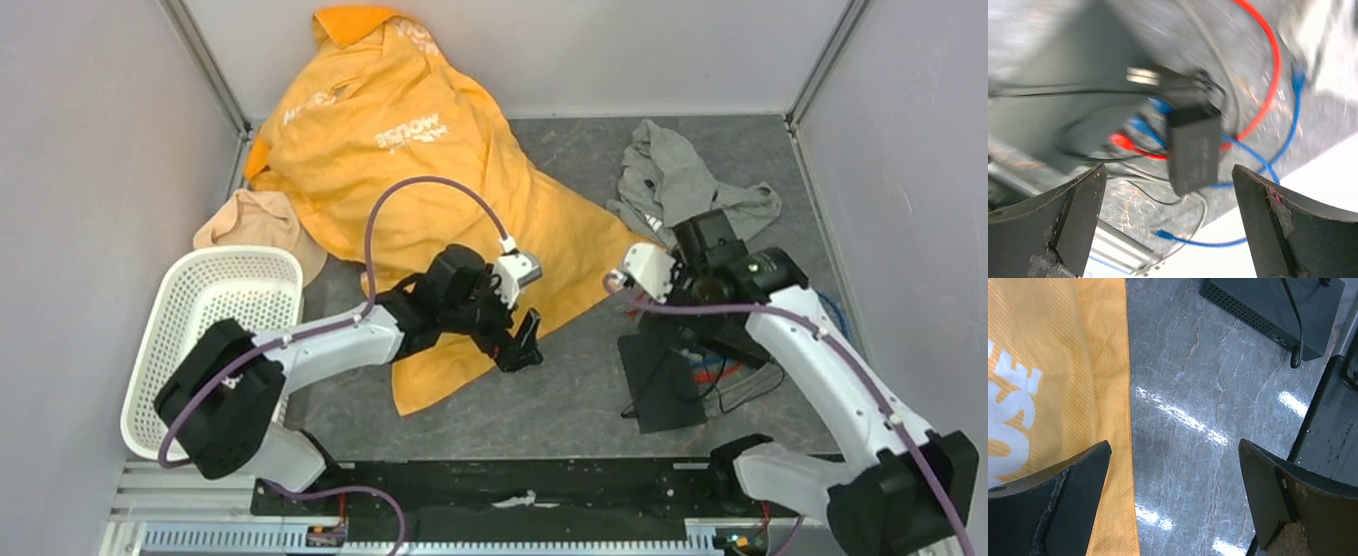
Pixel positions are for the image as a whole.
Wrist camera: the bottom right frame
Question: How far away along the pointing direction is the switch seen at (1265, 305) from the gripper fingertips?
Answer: About 16.1 cm

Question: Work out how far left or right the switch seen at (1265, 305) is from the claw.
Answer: 9.6 cm right

